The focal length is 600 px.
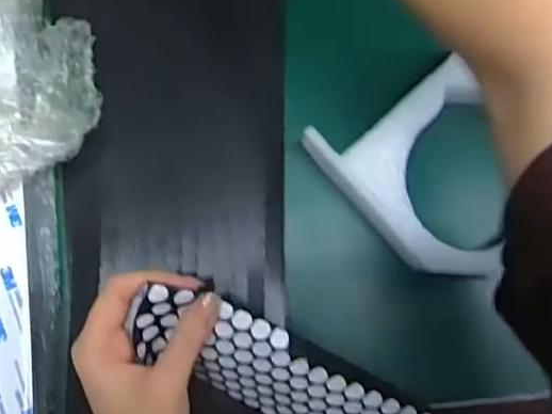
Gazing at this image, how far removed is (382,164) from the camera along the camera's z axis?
1.111 feet

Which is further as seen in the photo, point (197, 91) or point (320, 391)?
point (197, 91)

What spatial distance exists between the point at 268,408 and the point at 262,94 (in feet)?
0.608

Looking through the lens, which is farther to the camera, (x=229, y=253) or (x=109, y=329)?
(x=229, y=253)

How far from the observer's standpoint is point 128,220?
0.354 meters

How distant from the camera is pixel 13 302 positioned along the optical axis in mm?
317

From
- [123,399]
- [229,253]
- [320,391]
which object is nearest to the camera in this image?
[123,399]

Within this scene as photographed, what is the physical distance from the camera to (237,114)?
0.371 meters

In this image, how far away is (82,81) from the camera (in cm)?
32.1

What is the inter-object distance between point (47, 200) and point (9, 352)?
0.291ft

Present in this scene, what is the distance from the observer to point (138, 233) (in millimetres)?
353

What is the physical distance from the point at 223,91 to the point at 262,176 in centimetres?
6.1

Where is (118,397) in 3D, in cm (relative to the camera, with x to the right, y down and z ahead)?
(-7.5, 9.1, 28.1)

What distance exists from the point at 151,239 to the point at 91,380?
0.096 m

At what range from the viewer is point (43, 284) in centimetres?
33.7

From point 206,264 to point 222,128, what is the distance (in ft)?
0.275

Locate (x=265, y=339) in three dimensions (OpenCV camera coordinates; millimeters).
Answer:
(-5, 66, 298)

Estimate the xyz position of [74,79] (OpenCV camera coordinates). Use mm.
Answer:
(-110, -69, 324)

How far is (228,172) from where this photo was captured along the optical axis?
364 mm

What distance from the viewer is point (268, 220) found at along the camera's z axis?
35.9 cm

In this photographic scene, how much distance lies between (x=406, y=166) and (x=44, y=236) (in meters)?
0.210

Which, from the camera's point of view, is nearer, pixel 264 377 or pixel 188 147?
pixel 264 377

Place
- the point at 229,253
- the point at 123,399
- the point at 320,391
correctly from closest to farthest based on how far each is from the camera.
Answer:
the point at 123,399 → the point at 320,391 → the point at 229,253
